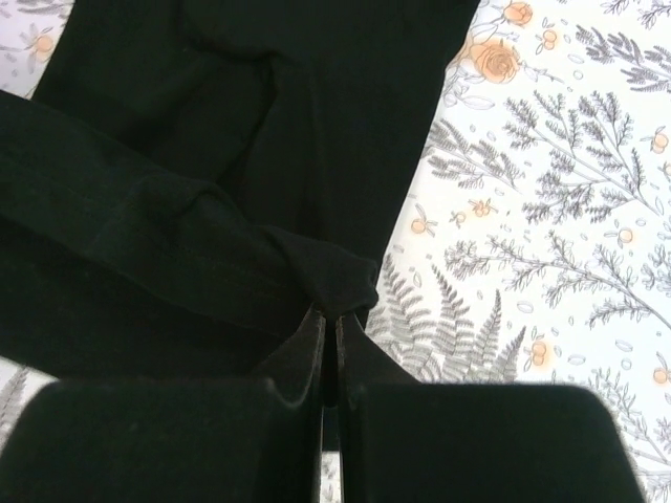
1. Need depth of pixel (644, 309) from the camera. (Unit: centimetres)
25.7 cm.
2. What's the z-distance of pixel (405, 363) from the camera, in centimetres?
24.9 cm.
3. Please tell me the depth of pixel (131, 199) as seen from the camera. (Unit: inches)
6.9 in.
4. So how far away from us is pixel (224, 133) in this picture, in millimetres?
247 mm.
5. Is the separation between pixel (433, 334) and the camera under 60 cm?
Yes.
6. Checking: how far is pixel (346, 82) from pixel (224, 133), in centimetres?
8.0 cm.
